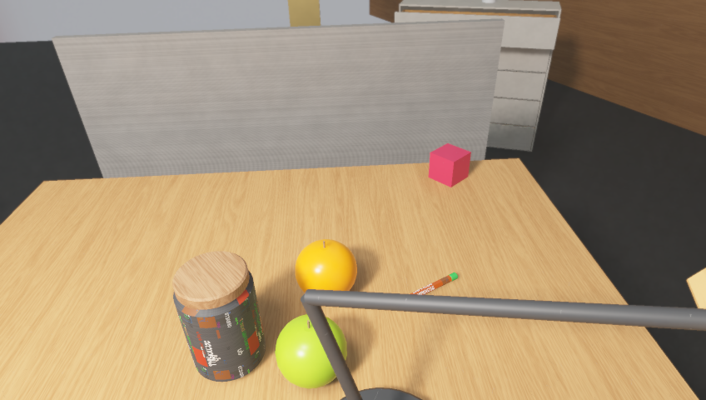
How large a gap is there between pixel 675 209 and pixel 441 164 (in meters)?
1.67

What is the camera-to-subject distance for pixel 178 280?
0.47 metres

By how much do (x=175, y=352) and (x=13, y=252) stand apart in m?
0.38

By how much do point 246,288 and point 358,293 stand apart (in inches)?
7.69

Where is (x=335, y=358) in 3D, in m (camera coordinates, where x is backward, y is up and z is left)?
(-0.369, -0.127, 0.014)

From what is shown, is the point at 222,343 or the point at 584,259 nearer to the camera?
the point at 222,343

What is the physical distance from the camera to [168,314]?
0.61 meters

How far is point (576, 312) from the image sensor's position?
0.28 meters

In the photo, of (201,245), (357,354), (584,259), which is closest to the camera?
(357,354)

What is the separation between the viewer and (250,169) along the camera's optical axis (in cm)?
117.8

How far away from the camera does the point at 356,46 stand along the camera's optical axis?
1.02 meters

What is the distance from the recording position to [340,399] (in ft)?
1.59

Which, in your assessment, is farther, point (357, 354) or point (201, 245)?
point (201, 245)

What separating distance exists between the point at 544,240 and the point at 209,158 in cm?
80.6

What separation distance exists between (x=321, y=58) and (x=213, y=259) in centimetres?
66.0

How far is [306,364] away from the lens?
47.2 cm

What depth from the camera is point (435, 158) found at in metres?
0.85

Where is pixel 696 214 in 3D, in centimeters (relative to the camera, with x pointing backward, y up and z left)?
(-195.0, -6.1, -144.8)

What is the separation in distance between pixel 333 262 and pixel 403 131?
63.1 cm

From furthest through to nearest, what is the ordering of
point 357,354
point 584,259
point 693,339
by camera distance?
point 693,339 → point 584,259 → point 357,354

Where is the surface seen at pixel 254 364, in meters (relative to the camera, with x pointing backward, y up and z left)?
(-0.526, -0.187, 0.112)

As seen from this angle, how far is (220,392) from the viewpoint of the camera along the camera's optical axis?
0.51 meters
